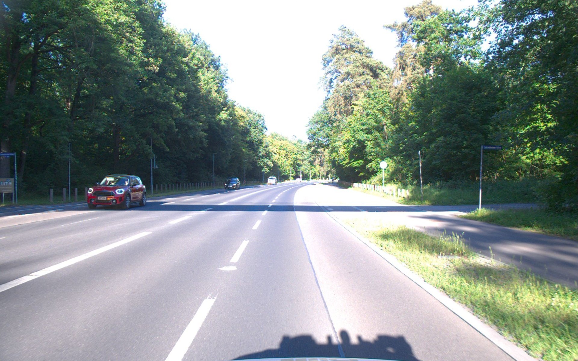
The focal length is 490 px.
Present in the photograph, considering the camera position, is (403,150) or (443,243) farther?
(403,150)

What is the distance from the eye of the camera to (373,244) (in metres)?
11.9

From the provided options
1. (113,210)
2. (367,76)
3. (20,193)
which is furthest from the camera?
(367,76)

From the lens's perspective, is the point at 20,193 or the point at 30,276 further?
the point at 20,193

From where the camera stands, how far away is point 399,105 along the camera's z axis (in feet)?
216

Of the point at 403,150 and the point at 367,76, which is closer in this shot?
the point at 403,150

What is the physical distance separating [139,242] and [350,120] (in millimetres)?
54283

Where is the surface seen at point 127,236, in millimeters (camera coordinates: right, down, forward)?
(-4422, 1499, 12945)

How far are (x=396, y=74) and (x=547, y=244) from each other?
55.8 metres

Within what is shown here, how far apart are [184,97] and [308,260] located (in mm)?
40045

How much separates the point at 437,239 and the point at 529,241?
2.25 m

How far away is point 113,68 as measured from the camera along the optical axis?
93.0 ft

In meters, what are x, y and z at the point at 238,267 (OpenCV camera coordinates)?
(-0.96, 1.49, 8.40)

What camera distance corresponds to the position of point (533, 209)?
1843cm

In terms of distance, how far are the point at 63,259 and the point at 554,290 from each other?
26.9 feet

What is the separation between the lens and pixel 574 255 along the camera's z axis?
976cm

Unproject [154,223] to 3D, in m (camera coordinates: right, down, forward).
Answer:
(-4.74, 1.50, 16.56)

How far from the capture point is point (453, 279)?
297 inches

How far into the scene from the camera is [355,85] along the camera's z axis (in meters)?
69.7

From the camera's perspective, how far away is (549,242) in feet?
38.7

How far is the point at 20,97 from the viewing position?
35032 millimetres

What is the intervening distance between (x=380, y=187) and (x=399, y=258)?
35428mm

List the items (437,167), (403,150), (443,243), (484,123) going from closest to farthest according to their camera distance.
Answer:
1. (443,243)
2. (484,123)
3. (437,167)
4. (403,150)
